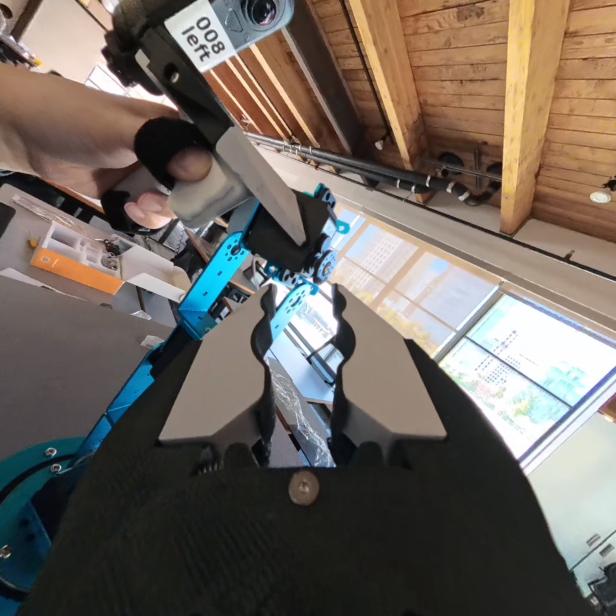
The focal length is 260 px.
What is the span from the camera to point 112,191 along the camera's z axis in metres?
0.182

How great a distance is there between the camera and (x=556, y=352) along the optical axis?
8.888ft

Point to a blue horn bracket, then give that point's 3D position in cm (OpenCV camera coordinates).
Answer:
[293, 306], at (-0.9, -0.1, 15.4)

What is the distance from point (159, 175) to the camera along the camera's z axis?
5.48 inches

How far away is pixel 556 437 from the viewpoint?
89.70 inches

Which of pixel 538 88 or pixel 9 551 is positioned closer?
pixel 9 551

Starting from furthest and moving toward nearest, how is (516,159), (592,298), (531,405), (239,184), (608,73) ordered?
(531,405) → (592,298) → (516,159) → (608,73) → (239,184)

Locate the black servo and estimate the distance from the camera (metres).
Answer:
[276,236], 0.141 metres

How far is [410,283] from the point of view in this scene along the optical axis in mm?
3833

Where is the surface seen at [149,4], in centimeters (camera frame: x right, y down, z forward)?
(-9.4, -17.9, 15.2)

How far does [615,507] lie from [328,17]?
199.99 inches

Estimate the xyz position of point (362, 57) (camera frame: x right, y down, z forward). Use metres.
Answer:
(0.572, -2.647, 2.732)

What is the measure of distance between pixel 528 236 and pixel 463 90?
5.614 feet

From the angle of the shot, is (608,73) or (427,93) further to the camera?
(427,93)

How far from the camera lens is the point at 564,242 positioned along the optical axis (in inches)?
107.91

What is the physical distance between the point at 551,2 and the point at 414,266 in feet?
8.878

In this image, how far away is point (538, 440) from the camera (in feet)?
8.469

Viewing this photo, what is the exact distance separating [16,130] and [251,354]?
18.2cm

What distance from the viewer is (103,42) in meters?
4.643
